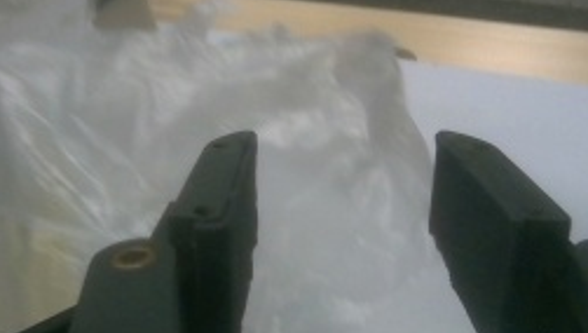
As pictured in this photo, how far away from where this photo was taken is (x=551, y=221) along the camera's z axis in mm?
70

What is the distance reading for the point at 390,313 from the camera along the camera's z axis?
29.3 cm

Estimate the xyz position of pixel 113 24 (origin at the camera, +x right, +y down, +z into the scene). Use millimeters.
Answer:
(-170, -134, 473)

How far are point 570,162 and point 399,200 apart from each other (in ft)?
0.386

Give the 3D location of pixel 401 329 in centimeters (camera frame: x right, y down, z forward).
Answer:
(5.9, 8.9, 28.5)

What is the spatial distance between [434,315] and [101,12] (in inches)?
14.91

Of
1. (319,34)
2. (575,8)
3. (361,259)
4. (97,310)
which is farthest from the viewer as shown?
(575,8)

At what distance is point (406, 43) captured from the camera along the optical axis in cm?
47.7

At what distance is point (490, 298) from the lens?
7.8cm

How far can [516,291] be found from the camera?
73 millimetres

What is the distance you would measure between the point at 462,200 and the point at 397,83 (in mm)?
324

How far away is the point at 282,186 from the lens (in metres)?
0.340

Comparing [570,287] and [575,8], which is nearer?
[570,287]

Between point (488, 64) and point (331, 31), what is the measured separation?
158 millimetres

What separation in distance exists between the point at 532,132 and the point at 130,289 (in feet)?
1.160

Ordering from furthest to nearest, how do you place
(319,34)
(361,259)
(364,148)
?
(319,34)
(364,148)
(361,259)

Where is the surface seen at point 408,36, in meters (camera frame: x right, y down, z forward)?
(0.111, -0.126, 0.484)

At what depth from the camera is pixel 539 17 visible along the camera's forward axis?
149.1cm

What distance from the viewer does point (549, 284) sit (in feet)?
0.239

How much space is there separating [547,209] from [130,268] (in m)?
0.058

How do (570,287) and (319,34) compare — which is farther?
(319,34)

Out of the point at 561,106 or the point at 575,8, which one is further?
the point at 575,8

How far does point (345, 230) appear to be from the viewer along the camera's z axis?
1.062 feet
